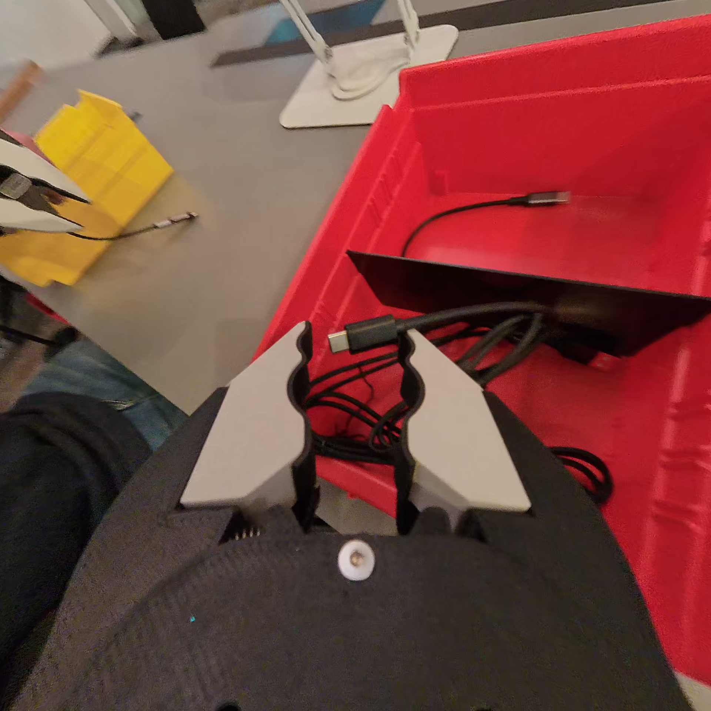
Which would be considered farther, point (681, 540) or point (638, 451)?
point (638, 451)

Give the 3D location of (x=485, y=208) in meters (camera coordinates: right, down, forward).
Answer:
(0.119, -0.134, 0.273)

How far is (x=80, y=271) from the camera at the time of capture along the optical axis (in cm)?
50.1

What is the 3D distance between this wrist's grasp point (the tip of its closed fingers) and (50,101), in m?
1.68

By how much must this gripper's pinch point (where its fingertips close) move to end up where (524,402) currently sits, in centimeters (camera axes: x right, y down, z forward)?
(11.8, 4.8, 5.6)

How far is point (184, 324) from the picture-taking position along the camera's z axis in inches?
14.57

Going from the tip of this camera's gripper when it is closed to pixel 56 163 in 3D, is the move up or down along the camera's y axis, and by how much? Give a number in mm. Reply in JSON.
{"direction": "up", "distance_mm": 332}

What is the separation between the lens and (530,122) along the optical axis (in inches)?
8.50

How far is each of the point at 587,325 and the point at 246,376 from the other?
0.19 metres

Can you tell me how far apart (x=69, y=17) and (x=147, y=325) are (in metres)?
5.74

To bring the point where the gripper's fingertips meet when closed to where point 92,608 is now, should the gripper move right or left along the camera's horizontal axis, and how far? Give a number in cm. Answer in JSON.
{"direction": "left", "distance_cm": 4.2}

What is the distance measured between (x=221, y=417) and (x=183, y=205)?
52.3cm

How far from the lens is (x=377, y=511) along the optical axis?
0.22 meters

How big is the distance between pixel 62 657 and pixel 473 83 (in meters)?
0.32

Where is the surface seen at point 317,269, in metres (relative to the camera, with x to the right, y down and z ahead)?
(-0.025, -0.057, 0.198)

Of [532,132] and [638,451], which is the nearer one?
[638,451]

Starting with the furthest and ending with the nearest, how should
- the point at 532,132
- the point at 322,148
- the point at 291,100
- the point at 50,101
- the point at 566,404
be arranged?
the point at 50,101 → the point at 291,100 → the point at 322,148 → the point at 532,132 → the point at 566,404

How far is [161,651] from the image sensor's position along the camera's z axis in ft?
0.13

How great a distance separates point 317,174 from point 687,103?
1.084 feet

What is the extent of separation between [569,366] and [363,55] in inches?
20.17

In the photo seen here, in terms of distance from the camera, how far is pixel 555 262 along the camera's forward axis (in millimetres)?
235

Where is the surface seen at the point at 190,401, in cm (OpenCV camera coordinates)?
(-17.8, 5.0, 32.1)

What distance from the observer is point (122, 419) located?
0.37 m

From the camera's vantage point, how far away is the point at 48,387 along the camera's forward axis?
0.43 metres

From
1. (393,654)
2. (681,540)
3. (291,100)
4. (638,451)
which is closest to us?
(393,654)

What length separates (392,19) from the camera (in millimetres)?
447

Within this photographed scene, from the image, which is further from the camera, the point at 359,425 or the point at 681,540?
the point at 359,425
